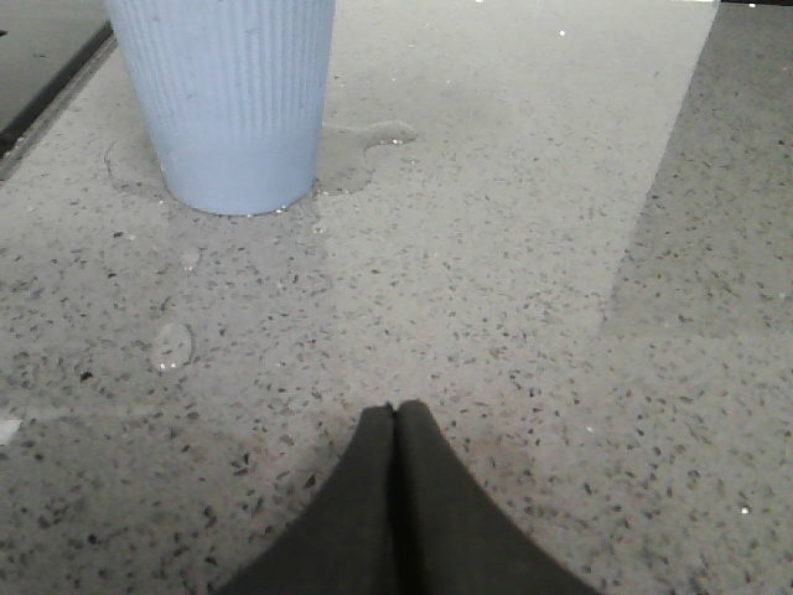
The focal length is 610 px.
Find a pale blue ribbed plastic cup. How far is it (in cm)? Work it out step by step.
Location: (229, 73)
Endpoints: (141, 107), (322, 107)
Size in the image = 322 - 141 = 181 px
True size ≈ 6.0 cm
Distance = focal length · true size / size in the image = 610 · 6.0 / 181 = 20.2 cm
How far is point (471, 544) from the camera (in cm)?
6.6
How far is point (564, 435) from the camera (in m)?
0.167
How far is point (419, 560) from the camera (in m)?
0.068
